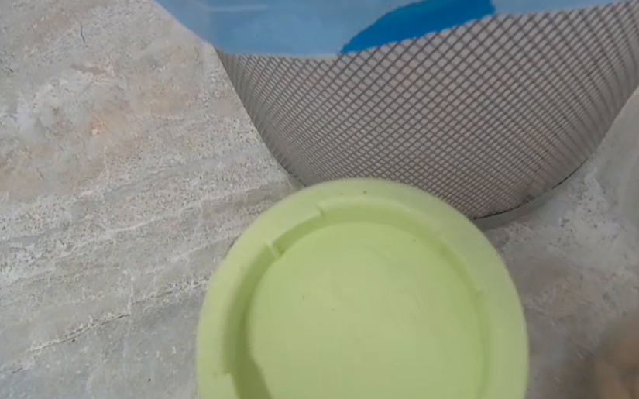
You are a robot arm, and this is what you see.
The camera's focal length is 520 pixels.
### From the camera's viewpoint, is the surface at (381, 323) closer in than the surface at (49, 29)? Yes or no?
yes

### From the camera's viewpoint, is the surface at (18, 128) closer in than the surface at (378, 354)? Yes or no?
no

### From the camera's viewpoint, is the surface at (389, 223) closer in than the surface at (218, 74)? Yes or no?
yes

